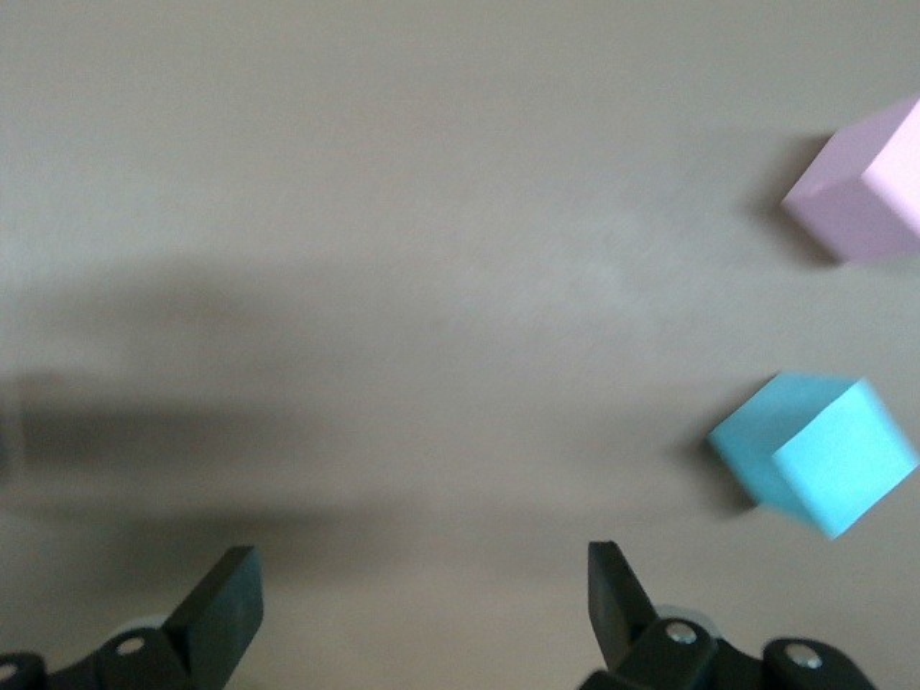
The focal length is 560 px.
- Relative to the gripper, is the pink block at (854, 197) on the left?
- no
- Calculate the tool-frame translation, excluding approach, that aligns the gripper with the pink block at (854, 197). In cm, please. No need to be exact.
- right 22cm and up 12cm
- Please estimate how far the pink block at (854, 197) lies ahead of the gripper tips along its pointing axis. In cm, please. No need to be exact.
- roughly 15cm
